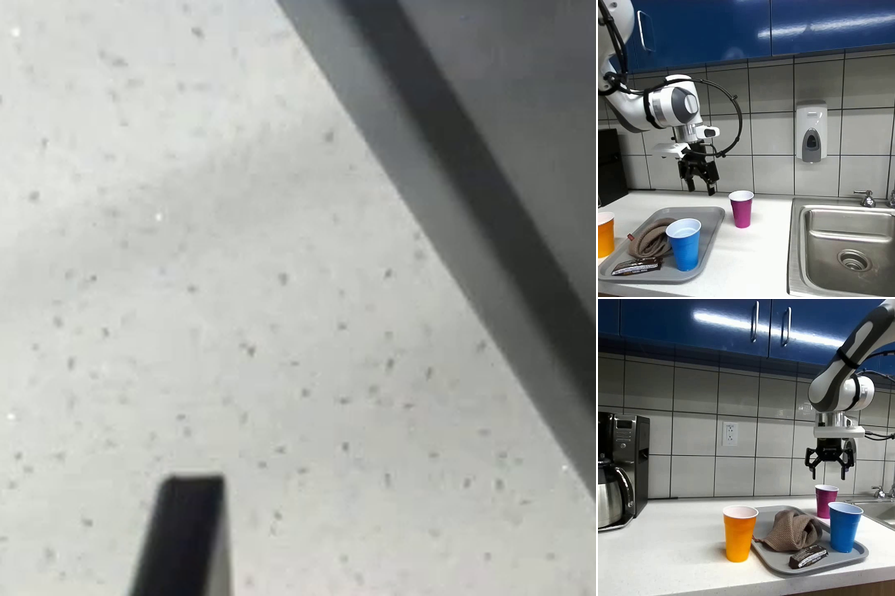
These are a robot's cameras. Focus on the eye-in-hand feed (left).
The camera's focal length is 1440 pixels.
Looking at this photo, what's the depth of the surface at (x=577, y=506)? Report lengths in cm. 36.0
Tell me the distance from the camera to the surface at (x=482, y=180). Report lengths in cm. 32.4
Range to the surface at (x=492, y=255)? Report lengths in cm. 31.9
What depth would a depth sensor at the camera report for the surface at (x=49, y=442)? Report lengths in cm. 36.5
